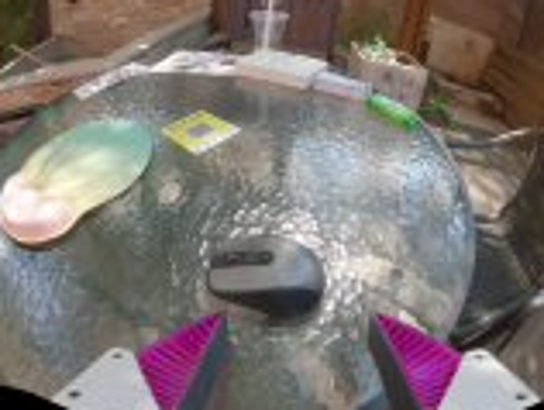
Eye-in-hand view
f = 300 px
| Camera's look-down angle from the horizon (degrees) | 44° |
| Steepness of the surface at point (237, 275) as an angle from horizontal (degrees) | 21° |
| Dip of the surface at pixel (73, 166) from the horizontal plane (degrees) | 2° |
